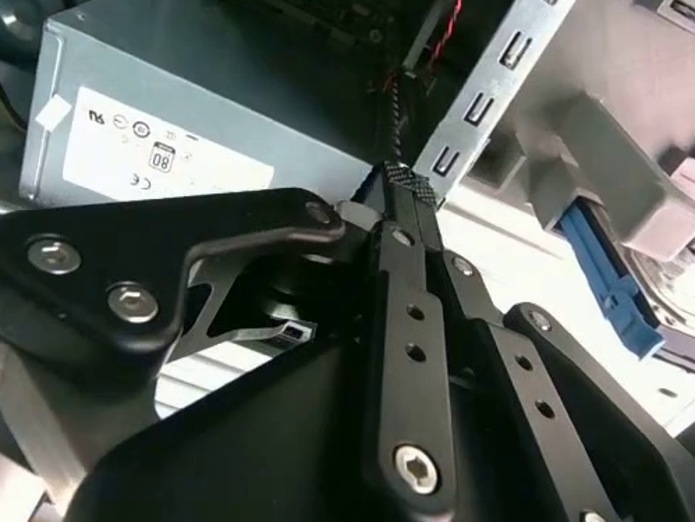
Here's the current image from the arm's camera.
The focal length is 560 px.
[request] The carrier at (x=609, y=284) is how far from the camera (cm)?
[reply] That's 29.0 cm.
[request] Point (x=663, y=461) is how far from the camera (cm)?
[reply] That's 8.6 cm.
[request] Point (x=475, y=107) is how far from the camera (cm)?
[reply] That's 18.2 cm.
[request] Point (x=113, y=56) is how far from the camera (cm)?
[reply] That's 19.4 cm.
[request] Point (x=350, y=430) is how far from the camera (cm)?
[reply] That's 7.5 cm.
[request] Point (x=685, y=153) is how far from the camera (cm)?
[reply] That's 35.7 cm.
